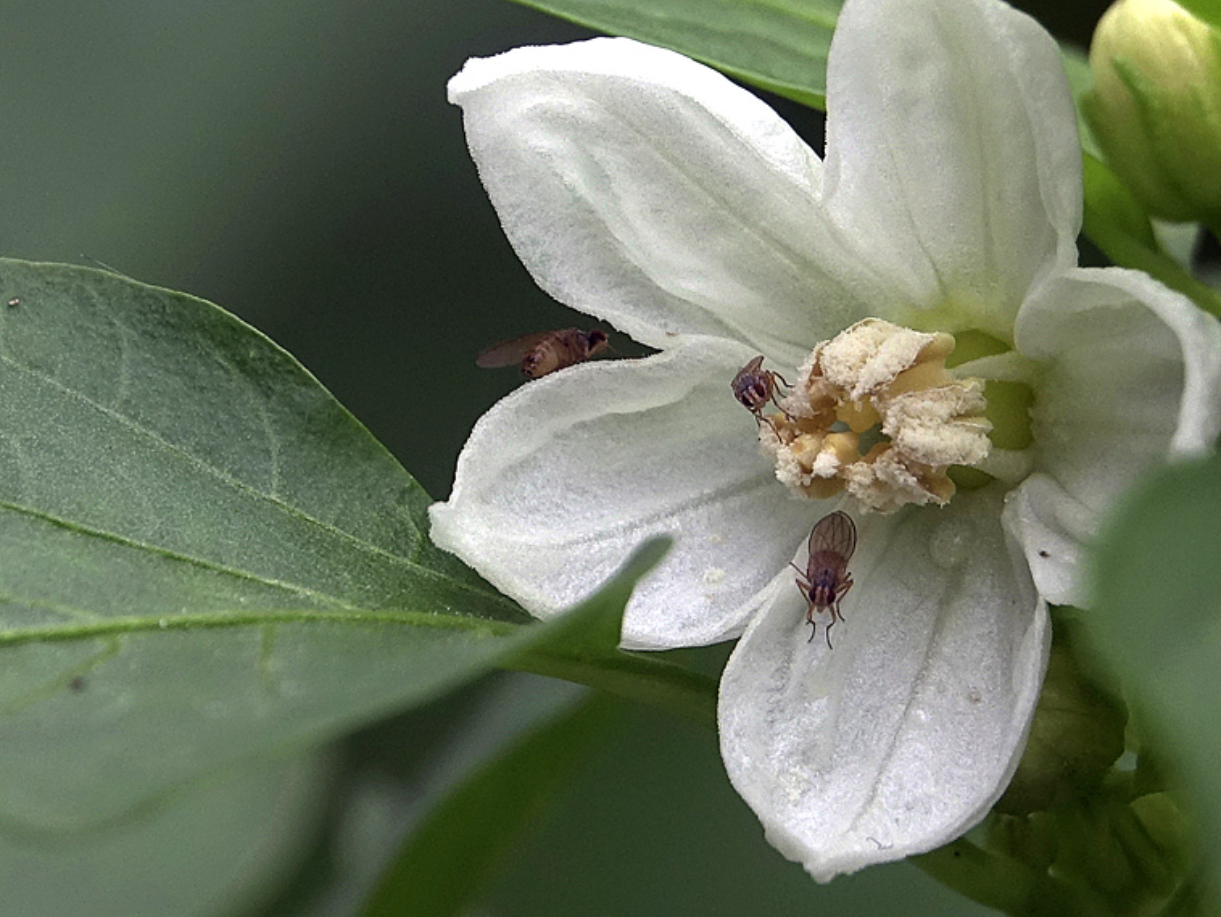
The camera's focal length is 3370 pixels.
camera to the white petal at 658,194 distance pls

3.3 in

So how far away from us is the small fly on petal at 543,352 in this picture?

3.4 in

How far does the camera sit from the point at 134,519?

3.2 in

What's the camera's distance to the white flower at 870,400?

3.3 in

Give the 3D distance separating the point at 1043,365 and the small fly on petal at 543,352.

0.5 in

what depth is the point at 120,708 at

2.9 in

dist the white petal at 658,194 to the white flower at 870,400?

0.3 in

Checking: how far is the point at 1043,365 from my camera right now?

3.4 in

